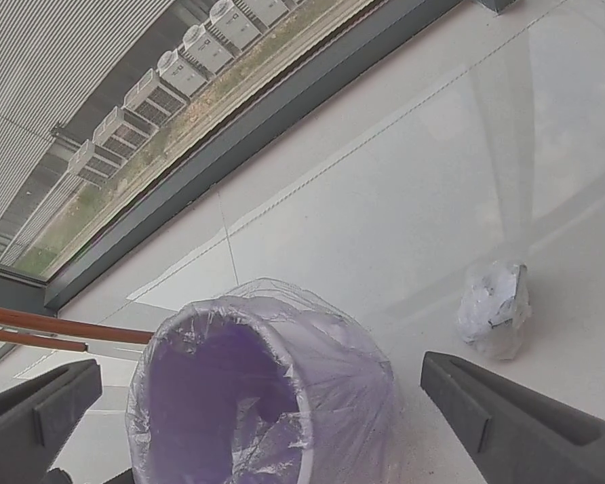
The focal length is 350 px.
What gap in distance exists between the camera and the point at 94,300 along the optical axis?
0.88 metres

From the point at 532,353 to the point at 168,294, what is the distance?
65.4 centimetres

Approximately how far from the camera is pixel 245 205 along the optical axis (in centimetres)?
66.7

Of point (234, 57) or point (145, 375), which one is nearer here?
point (145, 375)

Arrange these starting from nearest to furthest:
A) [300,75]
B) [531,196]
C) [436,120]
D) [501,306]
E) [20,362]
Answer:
1. [501,306]
2. [531,196]
3. [436,120]
4. [300,75]
5. [20,362]

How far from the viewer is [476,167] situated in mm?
453

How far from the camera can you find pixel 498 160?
1.436 ft

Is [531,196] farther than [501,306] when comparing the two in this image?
Yes

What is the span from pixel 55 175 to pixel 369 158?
0.68m

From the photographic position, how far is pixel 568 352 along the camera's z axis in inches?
13.55

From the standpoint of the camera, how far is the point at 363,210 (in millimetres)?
532

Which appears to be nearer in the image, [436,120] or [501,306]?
[501,306]

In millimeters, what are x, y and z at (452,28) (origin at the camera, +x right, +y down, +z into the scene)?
(267, -356, 518)

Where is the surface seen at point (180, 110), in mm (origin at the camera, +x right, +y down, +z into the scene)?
(-243, -261, 646)

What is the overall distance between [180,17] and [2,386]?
1.60m

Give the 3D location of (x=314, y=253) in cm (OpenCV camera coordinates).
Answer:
(1.9, 1.9, 55.8)

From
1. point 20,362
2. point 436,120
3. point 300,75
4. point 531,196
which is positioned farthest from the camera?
point 20,362

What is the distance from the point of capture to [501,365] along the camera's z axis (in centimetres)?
38.2

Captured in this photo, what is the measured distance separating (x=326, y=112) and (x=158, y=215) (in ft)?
1.44

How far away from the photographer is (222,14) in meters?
0.51

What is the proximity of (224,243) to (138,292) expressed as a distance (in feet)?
0.94

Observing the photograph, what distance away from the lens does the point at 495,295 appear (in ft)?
1.10

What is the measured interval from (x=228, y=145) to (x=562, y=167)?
56.4 centimetres
